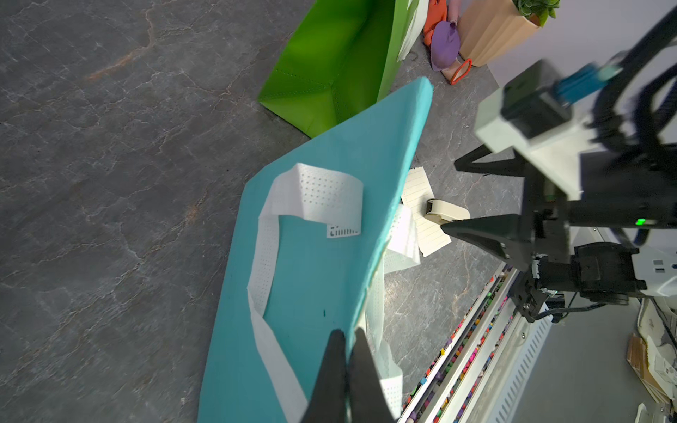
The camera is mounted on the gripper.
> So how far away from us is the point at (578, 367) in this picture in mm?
Depth: 472 mm.
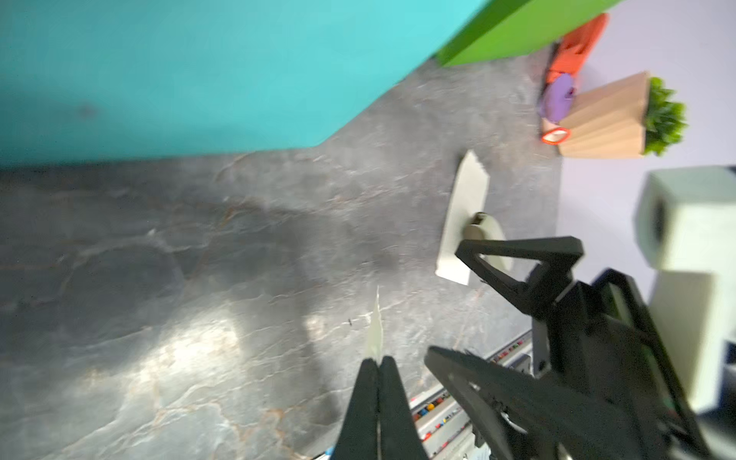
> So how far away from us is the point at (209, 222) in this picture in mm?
Depth: 132 mm.
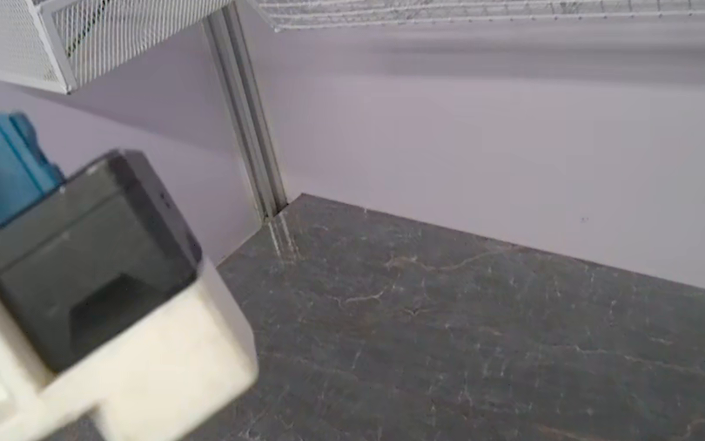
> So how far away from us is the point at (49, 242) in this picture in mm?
Depth: 88 mm.
